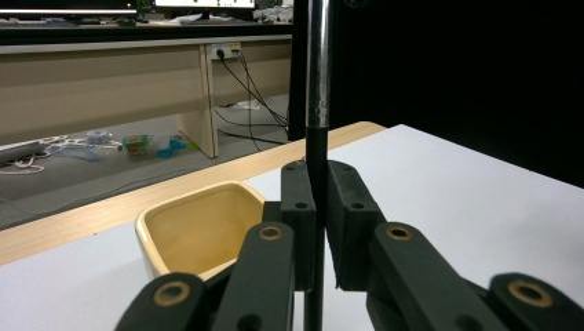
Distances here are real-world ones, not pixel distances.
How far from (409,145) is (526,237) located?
256mm

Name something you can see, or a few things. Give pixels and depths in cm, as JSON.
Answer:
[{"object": "cup", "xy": [200, 231], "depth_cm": 23.4}, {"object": "pen", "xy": [317, 104], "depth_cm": 10.2}]

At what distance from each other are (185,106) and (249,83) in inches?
15.84

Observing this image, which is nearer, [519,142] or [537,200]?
[537,200]

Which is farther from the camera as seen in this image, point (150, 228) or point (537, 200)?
point (537, 200)

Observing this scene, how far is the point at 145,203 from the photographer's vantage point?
42.0 cm

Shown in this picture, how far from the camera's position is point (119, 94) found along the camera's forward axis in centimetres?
139.3

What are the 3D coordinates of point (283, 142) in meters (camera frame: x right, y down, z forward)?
(-0.051, -0.151, 2.048)

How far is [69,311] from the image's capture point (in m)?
0.252

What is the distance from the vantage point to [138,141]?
1.873 metres

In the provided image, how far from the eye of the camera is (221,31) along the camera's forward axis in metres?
1.078

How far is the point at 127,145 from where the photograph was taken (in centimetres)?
184.5

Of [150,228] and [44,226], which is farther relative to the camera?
[44,226]

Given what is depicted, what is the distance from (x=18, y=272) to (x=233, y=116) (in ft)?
7.315

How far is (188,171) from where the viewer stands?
5.704ft

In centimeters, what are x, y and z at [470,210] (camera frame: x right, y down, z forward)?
(24.1, 6.1, 39.7)

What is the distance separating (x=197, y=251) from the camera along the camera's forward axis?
0.784 ft

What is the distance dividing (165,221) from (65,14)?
5.781 ft
